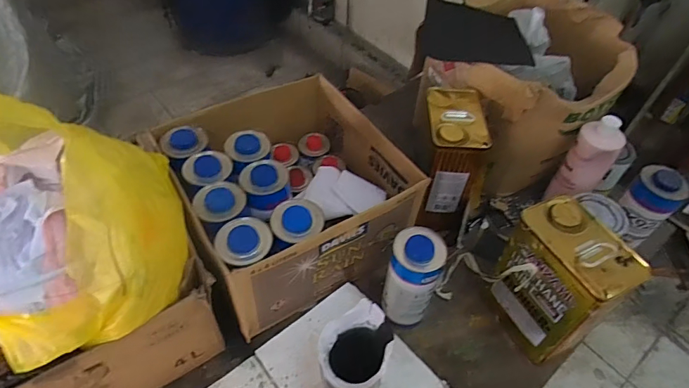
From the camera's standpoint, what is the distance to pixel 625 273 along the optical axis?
1.903 feet

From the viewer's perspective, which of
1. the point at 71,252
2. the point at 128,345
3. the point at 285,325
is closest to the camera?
the point at 71,252

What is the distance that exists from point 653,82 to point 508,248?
122.8 cm

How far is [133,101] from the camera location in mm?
2121

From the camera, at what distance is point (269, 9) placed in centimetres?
232.8

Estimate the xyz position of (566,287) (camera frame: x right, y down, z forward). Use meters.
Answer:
(0.313, 0.132, 0.604)

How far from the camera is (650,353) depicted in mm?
1469

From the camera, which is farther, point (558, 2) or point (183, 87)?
point (183, 87)

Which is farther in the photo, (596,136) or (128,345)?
(596,136)

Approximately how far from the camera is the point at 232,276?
1.945 ft

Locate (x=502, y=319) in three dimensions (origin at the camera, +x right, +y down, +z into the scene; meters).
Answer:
(0.290, 0.230, 0.787)

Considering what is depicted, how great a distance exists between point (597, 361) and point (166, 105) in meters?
2.17

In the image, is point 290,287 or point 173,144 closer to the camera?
point 290,287

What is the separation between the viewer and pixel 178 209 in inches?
25.15

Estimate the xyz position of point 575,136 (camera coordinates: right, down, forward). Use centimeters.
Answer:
(44.5, -11.2, 82.6)

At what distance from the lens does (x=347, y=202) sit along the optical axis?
797mm

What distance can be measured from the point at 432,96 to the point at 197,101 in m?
1.72

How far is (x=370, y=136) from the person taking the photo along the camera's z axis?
84.3cm

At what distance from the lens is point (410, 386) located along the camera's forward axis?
696mm

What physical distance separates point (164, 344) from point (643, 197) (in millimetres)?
841

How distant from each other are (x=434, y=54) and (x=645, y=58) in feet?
3.66

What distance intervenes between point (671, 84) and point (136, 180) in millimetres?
1606

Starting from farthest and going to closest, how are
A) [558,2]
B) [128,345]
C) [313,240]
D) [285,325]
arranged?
[558,2], [285,325], [313,240], [128,345]
